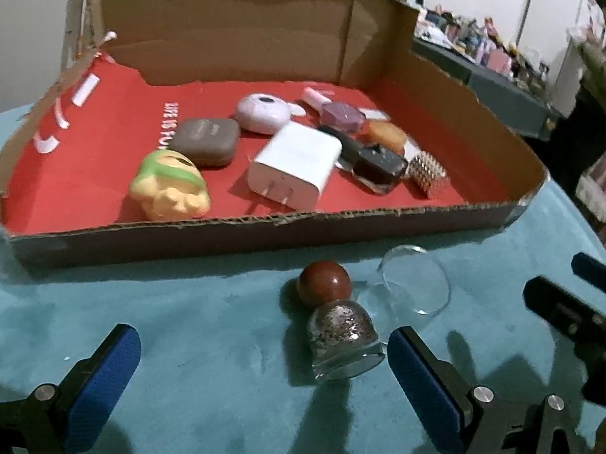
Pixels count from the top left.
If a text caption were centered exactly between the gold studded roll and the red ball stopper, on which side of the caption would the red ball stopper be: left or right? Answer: left
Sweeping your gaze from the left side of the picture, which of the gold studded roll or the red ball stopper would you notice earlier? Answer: the red ball stopper
